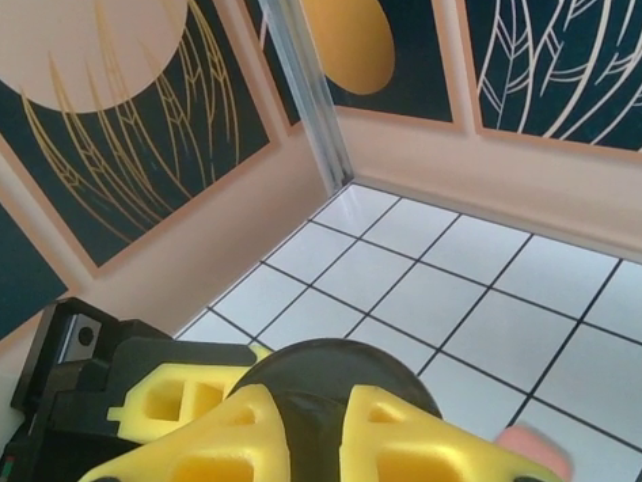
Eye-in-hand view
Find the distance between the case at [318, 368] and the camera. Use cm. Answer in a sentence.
The camera is 11.4 centimeters from the case at [318, 368].
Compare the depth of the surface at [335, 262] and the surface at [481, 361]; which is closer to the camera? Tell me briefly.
Closer: the surface at [481, 361]
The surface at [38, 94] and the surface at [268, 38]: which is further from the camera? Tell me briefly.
Probably the surface at [268, 38].
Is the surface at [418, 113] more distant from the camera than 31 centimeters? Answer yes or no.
Yes.
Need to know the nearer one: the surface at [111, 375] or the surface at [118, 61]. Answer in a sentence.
It looks like the surface at [111, 375] is nearer.
